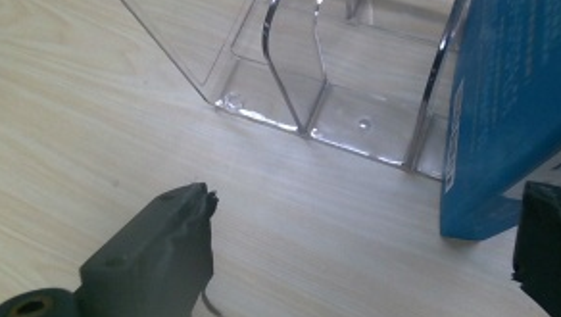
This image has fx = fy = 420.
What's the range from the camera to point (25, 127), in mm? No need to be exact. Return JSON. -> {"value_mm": 369}
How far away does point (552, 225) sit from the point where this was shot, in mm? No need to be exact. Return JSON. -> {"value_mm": 77}
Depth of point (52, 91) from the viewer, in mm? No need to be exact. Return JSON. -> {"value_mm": 374}
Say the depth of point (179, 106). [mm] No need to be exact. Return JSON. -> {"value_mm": 340}
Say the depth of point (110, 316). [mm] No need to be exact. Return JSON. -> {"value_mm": 66}
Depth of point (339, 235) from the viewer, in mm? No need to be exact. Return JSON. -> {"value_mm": 278}
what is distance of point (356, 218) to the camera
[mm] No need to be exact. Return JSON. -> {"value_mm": 280}
